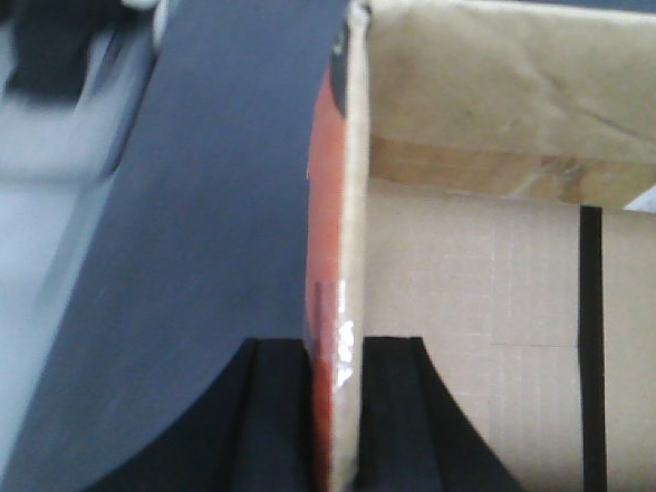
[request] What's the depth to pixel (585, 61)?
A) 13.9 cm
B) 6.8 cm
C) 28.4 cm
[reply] A
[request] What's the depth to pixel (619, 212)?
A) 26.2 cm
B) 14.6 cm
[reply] A
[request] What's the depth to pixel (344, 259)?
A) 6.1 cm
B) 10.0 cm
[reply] B
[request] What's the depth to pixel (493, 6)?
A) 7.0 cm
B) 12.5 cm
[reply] B
